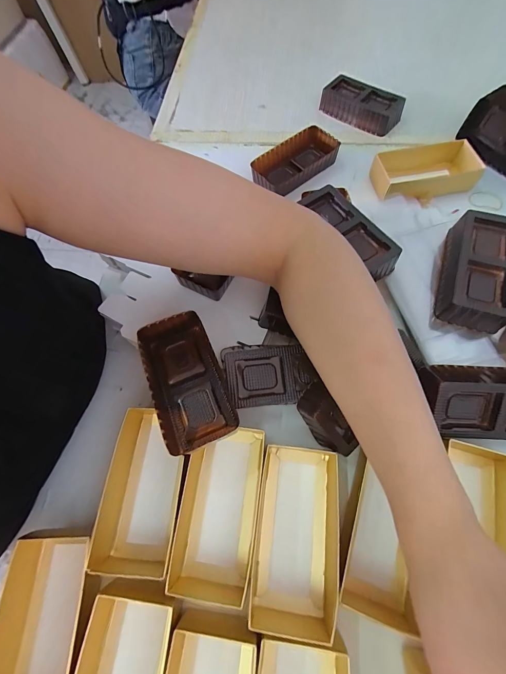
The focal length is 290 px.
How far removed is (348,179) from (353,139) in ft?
0.299

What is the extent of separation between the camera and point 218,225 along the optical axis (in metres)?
0.183

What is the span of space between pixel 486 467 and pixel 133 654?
0.333m

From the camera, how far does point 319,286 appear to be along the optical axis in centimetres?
21.1

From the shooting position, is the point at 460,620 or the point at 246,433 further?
the point at 246,433

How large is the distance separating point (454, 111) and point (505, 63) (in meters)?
0.155

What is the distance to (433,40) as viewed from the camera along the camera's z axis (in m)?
0.529

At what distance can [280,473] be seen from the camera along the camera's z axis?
25.7cm

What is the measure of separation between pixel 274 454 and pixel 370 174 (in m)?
0.355

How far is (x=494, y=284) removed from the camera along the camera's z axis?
249 millimetres

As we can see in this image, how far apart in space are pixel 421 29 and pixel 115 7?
0.743 metres

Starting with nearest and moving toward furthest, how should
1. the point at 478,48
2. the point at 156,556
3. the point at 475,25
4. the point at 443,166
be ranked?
1. the point at 156,556
2. the point at 443,166
3. the point at 475,25
4. the point at 478,48

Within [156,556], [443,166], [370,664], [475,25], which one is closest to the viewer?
[156,556]

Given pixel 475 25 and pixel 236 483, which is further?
pixel 475 25

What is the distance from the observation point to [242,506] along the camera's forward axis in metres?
0.247

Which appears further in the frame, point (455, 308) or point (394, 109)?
point (394, 109)

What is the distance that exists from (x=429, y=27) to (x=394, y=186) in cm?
39.7

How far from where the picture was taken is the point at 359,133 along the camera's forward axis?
1.347 feet

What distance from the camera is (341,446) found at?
0.235 meters

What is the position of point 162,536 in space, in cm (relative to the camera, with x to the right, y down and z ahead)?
(-7.4, 16.4, 24.2)

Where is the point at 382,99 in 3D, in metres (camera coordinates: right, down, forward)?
(0.181, -0.331, 0.390)

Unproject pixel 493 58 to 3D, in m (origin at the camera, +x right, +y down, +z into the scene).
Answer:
(0.509, -0.590, 0.588)

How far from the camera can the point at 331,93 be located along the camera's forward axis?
39.9cm
